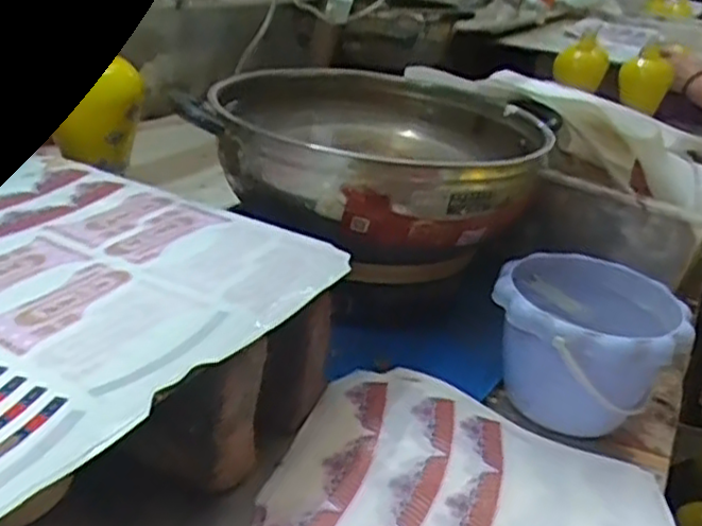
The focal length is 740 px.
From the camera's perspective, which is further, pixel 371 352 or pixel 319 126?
pixel 319 126

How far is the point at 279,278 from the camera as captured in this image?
51.8cm

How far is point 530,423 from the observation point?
644mm

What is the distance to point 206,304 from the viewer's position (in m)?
0.48

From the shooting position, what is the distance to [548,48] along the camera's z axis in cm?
200.6

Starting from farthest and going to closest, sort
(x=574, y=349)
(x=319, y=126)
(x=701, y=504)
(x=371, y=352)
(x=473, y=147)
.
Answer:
(x=701, y=504)
(x=319, y=126)
(x=473, y=147)
(x=371, y=352)
(x=574, y=349)

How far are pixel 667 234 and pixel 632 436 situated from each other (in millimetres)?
256

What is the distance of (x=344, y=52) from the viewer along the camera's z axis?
1256 mm

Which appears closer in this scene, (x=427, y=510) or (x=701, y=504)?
(x=427, y=510)

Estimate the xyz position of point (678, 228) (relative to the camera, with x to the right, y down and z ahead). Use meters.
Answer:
(0.343, -0.036, 0.776)

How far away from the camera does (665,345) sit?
56.6 centimetres

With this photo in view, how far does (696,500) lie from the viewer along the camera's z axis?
3.806ft

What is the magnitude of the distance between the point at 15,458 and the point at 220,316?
0.516ft

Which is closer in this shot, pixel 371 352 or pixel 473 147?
pixel 371 352

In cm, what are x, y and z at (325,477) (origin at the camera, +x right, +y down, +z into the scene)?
(-1.9, 15.7, 53.9)

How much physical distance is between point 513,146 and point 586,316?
21.5 cm

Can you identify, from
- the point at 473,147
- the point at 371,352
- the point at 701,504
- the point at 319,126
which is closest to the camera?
the point at 371,352

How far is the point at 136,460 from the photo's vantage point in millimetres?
501

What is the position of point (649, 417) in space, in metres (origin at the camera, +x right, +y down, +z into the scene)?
(0.271, 0.140, 0.671)

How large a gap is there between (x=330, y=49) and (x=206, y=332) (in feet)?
2.91

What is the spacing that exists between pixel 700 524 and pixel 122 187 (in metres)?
1.02

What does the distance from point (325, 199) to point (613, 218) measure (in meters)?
0.38

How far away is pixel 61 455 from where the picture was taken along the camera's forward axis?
34.5 cm
